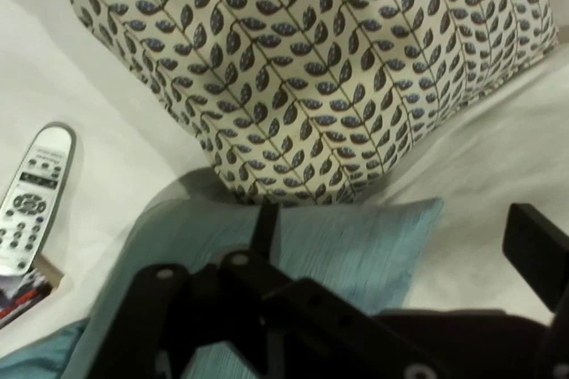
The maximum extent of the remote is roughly 177 millimetres.
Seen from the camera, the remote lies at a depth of 454 millimetres.
